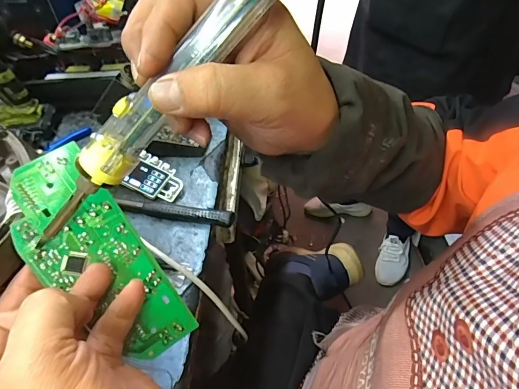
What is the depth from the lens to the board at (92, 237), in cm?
25.3
